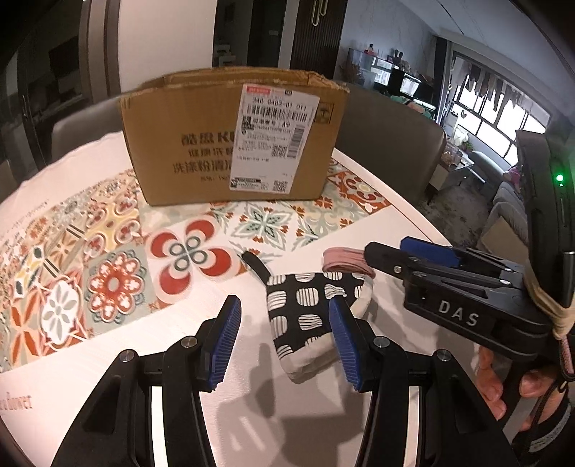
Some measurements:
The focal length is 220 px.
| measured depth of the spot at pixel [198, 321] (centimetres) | 17.1 |
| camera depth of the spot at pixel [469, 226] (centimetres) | 159.5 |
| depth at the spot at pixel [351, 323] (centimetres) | 9.1 |
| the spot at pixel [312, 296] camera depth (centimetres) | 17.0 |
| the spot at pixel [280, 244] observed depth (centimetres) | 23.4 |
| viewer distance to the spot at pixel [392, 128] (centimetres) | 37.8 |
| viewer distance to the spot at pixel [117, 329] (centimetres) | 14.8 |
